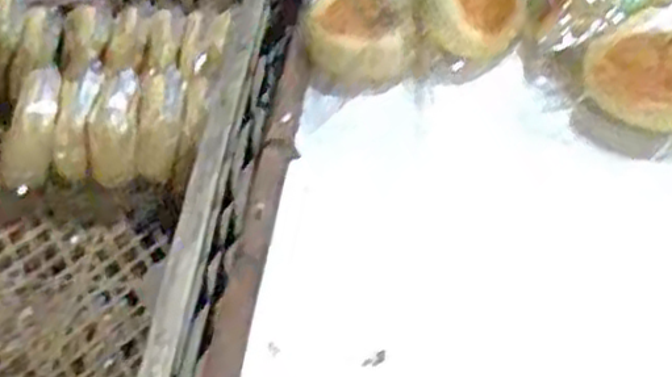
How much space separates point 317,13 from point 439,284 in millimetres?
230

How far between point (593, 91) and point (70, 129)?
0.398 metres

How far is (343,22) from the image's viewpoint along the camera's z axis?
641mm

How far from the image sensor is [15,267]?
0.739 metres

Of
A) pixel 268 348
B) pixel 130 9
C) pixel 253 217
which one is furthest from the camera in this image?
pixel 130 9

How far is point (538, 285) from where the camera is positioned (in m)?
0.550

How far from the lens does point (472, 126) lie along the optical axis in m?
0.630

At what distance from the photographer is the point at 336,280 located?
0.538 metres

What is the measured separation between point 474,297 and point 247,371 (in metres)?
0.143

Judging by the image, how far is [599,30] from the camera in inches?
24.95

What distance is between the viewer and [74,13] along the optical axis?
0.830 m

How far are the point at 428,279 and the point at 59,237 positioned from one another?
1.132ft

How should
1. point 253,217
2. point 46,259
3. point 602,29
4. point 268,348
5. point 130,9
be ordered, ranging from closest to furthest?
point 268,348 → point 253,217 → point 602,29 → point 46,259 → point 130,9

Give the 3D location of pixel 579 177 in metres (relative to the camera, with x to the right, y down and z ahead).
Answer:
(0.163, -0.007, 0.608)

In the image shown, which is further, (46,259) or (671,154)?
(46,259)

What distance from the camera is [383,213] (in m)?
0.572

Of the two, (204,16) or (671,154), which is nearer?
(671,154)

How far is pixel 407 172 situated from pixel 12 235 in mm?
348

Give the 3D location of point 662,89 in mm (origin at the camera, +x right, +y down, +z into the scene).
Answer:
(221, -67, 610)

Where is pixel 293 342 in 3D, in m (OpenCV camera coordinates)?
(-0.023, 0.085, 0.507)

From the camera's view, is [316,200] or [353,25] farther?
[353,25]

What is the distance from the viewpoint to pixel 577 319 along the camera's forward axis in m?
0.536

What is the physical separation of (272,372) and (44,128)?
1.134ft
